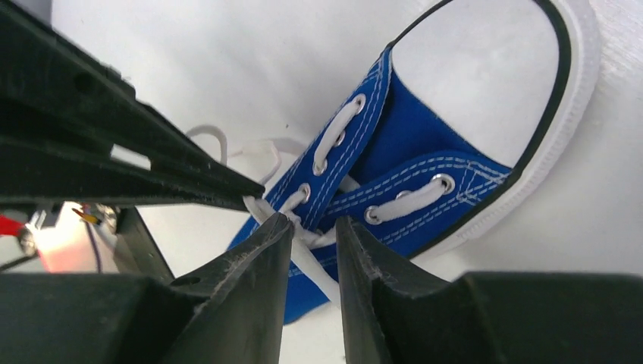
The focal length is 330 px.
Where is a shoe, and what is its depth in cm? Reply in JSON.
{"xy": [438, 145], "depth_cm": 13.0}
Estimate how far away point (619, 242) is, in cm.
12.9
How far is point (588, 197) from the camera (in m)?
0.133
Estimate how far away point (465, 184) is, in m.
0.132
